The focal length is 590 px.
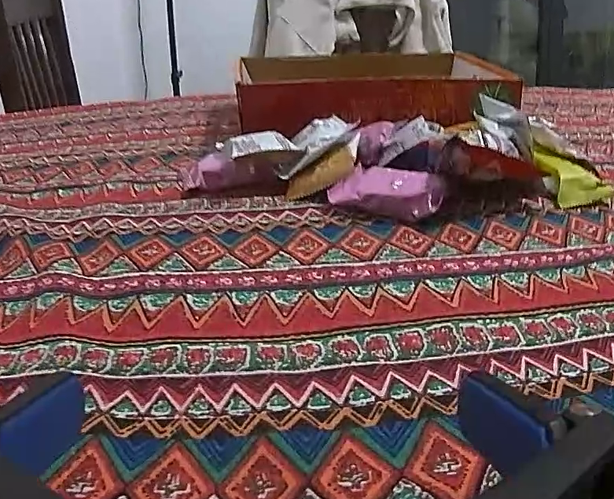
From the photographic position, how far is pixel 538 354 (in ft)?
0.933

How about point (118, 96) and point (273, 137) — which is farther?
point (118, 96)

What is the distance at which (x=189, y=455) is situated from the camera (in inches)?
9.03

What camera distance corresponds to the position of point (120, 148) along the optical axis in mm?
643

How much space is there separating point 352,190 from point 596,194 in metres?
0.214

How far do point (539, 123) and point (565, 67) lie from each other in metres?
2.112

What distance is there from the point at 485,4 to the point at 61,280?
2332 millimetres

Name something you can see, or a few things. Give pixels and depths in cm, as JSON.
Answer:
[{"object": "snack packets", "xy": [392, 150], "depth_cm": 52.5}]

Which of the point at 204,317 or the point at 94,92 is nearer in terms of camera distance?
the point at 204,317

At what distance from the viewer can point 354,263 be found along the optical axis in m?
0.380

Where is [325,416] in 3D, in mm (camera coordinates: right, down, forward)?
(9, 73, 251)

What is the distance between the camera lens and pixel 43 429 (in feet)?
0.360

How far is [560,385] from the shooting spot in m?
0.261

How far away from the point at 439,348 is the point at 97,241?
261 millimetres

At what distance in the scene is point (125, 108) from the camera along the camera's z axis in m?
0.845

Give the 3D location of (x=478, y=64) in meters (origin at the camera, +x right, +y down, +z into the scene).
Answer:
(0.237, -0.252, 0.754)

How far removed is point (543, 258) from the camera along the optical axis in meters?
0.379

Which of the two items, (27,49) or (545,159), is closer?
(545,159)
